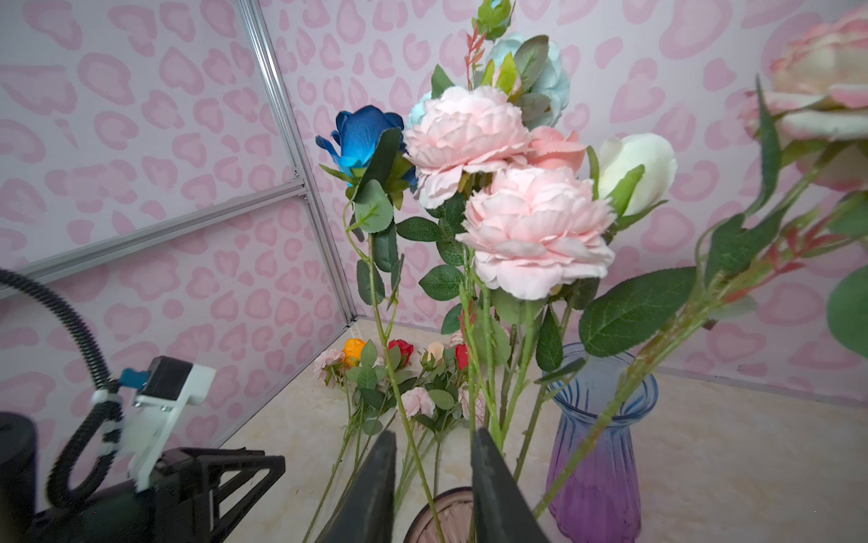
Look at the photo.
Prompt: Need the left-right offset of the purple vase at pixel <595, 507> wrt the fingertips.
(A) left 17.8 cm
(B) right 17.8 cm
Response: (B)

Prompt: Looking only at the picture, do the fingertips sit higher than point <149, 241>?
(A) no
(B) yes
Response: (A)

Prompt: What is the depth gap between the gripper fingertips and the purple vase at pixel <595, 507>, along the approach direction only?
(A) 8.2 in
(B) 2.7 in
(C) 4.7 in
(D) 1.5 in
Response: (C)

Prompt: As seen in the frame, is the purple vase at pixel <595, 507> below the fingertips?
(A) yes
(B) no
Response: (A)

